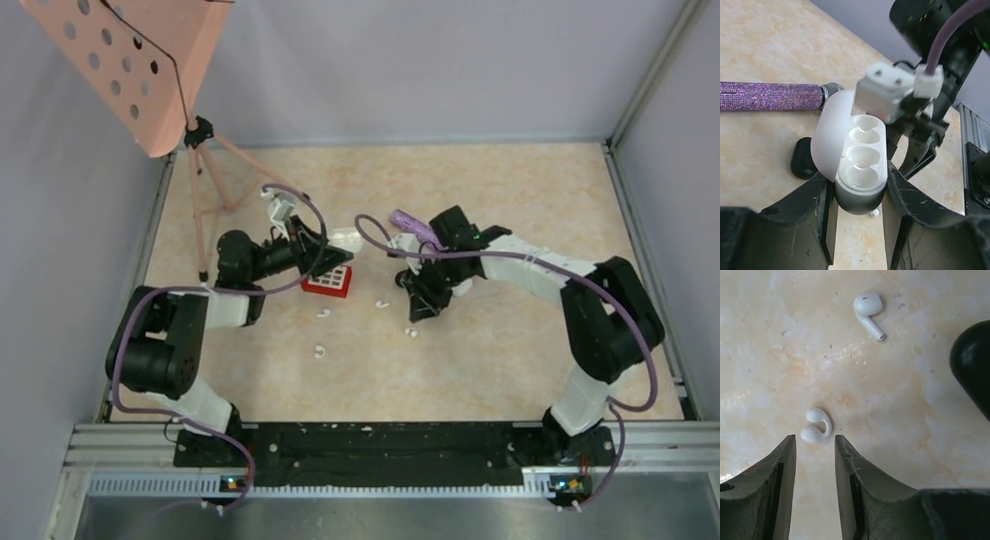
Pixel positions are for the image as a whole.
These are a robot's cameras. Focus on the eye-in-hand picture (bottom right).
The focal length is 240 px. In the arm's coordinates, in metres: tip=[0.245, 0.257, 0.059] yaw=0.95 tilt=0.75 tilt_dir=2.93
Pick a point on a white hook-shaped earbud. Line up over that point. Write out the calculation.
White hook-shaped earbud: pixel (816, 425)
Where the gripper would land: (835, 422)
Offset right in the picture: about -0.015 m
Offset up in the picture: about -0.005 m
Picture right, in the arm's axes = (cos(yaw), sin(yaw)) = (cos(0.95), sin(0.95)) = (0.582, 0.813)
Picture up, in the arm's axes = (-sin(yaw), cos(yaw)) = (-0.813, 0.582)
Move = offset right * picture right + offset up * picture up = -0.015 * (0.582, 0.813) + (-0.005) * (-0.813, 0.582) = (-0.005, -0.015) m
Target = tip + move = (0.245, 0.257) + (-0.005, -0.015) = (0.240, 0.242) m
Distance to move = sqrt((-0.005)^2 + (-0.015)^2) = 0.016 m
Lined up before moving (within 0.02 m)? 0.016 < 0.02, so yes
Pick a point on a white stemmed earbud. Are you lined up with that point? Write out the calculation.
White stemmed earbud: pixel (867, 306)
Where the gripper would land: (835, 422)
Offset right in the picture: about 0.024 m
Offset up in the picture: about 0.081 m
Picture right, in the arm's axes = (cos(yaw), sin(yaw)) = (cos(0.95), sin(0.95)) = (0.582, 0.813)
Picture up, in the arm's axes = (-sin(yaw), cos(yaw)) = (-0.813, 0.582)
Move = offset right * picture right + offset up * picture up = 0.024 * (0.582, 0.813) + 0.081 * (-0.813, 0.582) = (-0.052, 0.067) m
Target = tip + move = (0.245, 0.257) + (-0.052, 0.067) = (0.193, 0.324) m
Distance to move = sqrt((-0.052)^2 + 0.067^2) = 0.085 m
Lined up (within 0.02 m)? 0.085 >= 0.02, so no
